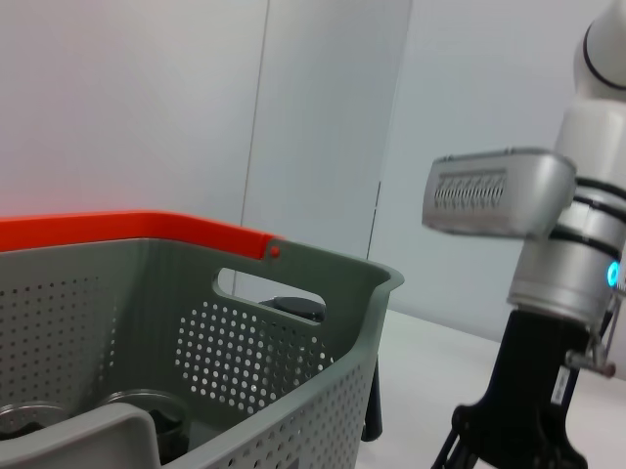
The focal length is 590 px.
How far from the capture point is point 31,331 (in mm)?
454

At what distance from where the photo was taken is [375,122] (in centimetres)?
93.1

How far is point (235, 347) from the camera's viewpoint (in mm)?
521

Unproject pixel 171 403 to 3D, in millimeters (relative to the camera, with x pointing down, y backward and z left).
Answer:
(138, -500, 113)

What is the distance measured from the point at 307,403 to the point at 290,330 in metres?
0.198

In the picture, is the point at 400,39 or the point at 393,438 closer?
the point at 393,438

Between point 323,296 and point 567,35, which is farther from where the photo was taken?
point 567,35

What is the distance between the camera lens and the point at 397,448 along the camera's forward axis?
56.3 cm

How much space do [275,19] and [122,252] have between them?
0.312 m

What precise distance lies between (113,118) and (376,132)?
1.728 feet

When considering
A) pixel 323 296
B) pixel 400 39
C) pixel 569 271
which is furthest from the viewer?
pixel 400 39

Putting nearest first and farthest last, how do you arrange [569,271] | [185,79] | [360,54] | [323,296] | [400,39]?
1. [569,271]
2. [323,296]
3. [185,79]
4. [360,54]
5. [400,39]

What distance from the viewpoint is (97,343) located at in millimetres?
508

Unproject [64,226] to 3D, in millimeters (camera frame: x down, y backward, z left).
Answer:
(-10, -460, 186)

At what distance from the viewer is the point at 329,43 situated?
756mm

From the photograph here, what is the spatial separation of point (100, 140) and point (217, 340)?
7.75 inches

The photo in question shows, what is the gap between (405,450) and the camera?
0.561 meters

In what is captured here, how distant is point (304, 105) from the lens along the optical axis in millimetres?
742

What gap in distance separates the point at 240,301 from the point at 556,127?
57.6 centimetres

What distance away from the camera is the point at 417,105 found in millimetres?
959

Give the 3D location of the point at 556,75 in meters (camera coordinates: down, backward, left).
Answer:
(-0.232, -0.852, -0.353)

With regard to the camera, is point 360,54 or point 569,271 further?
point 360,54

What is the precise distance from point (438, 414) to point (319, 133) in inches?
15.05
